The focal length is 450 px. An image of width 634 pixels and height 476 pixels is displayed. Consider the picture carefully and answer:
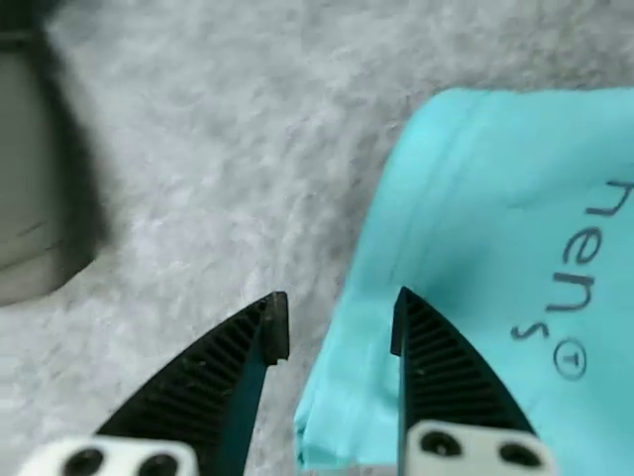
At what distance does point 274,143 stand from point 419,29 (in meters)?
0.058

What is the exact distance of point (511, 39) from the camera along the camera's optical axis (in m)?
0.141

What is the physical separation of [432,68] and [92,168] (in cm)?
11.8

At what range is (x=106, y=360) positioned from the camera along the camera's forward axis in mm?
170

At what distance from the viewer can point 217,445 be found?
0.077 meters

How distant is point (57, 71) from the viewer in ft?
0.480

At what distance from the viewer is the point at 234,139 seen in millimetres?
152

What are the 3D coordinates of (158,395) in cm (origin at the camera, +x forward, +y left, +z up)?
(9.0, 2.9, -3.2)

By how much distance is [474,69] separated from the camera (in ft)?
0.472

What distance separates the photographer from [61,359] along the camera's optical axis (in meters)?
0.169

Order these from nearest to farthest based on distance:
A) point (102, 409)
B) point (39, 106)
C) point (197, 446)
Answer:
point (197, 446) < point (39, 106) < point (102, 409)

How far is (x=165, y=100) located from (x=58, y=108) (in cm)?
3.5

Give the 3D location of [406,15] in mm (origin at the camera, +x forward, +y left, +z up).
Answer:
(140, -31, 67)

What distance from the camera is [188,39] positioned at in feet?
0.468

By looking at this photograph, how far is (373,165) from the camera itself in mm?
151

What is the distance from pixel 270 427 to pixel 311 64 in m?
0.137

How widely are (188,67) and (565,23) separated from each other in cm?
11.8

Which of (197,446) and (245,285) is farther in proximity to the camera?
(245,285)

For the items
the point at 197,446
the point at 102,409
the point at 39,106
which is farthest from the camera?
the point at 102,409

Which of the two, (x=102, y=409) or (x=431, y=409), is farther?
(x=102, y=409)

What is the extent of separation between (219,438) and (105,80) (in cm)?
12.0

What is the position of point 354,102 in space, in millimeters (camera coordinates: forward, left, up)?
(147, -16, 42)

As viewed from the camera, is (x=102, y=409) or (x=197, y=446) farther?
(x=102, y=409)
